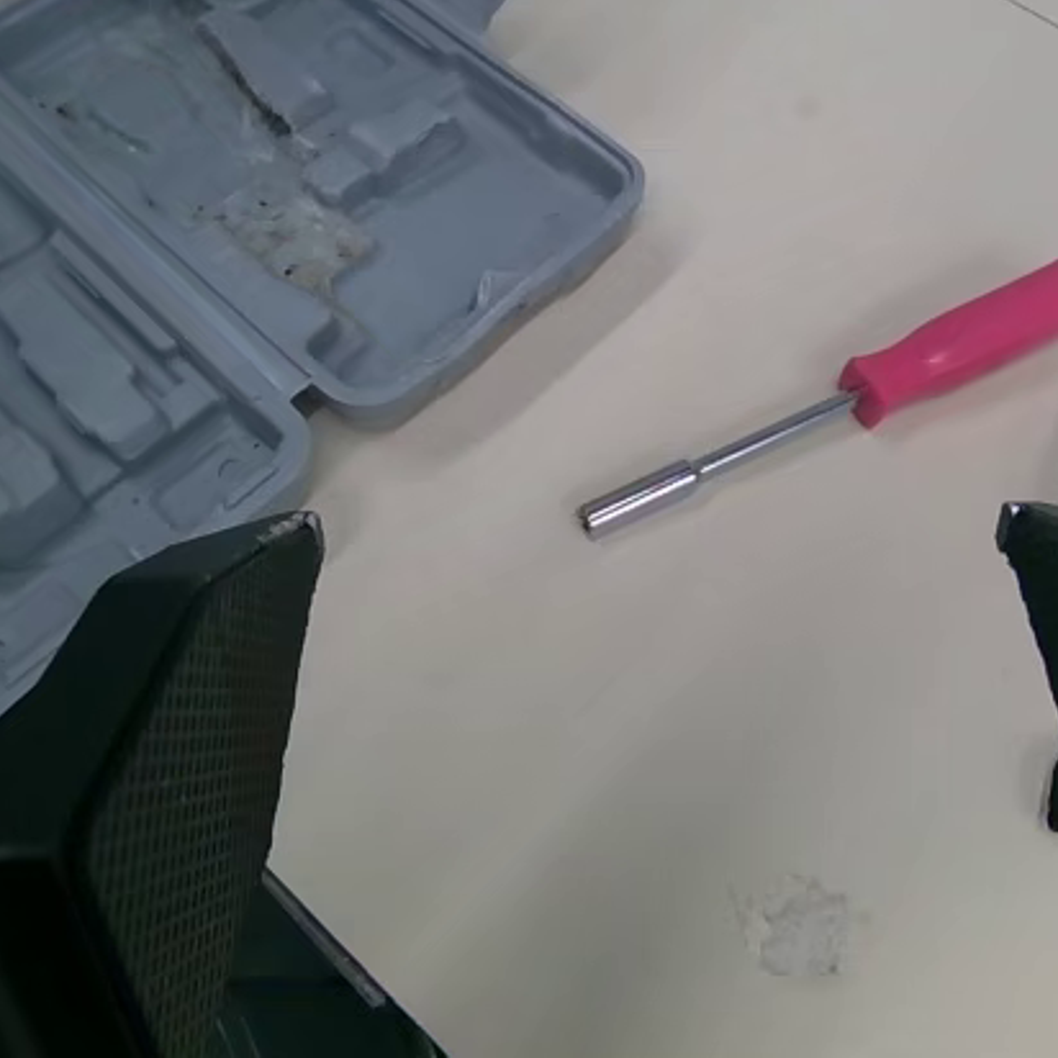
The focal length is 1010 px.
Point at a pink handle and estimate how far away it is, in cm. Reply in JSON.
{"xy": [997, 327], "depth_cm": 30.9}
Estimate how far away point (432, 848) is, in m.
0.242
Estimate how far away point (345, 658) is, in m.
0.262
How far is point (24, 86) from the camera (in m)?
0.342
